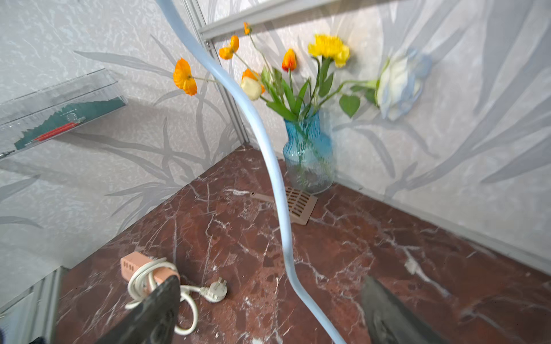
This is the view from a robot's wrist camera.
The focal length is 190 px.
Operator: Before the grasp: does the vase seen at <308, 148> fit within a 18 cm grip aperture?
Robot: yes
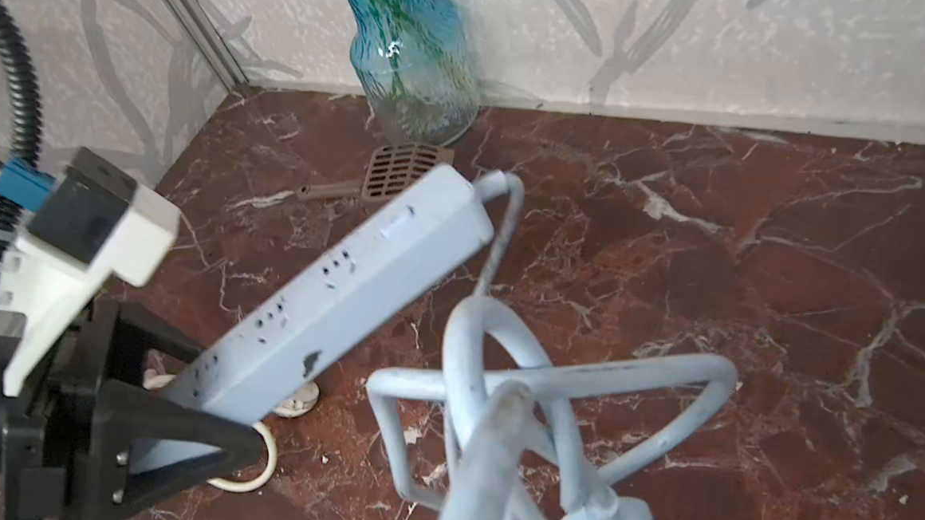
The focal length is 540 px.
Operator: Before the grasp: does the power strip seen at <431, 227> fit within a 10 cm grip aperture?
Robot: yes
